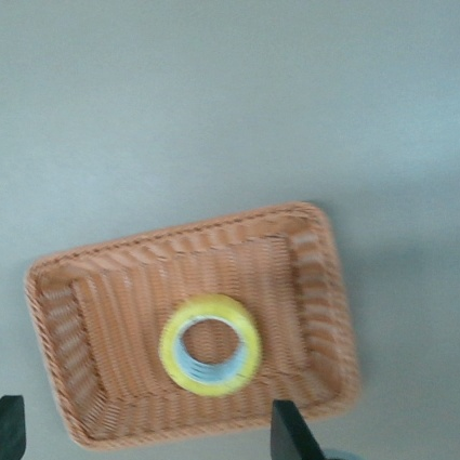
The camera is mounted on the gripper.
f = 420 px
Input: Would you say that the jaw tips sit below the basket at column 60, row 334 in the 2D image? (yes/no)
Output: Yes.
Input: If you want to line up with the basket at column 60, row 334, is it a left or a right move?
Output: Left.
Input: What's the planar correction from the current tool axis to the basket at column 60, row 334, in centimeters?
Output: Move the gripper 13.0 cm to the left and 5.4 cm down.
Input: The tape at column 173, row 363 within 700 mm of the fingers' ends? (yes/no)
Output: yes
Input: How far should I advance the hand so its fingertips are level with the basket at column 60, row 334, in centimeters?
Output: Around 34.1 cm to go.
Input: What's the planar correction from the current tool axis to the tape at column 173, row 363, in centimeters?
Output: To line the gripper up with the tape at column 173, row 363 in its own frame, it should move 0.8 cm to the right and 8.1 cm down.
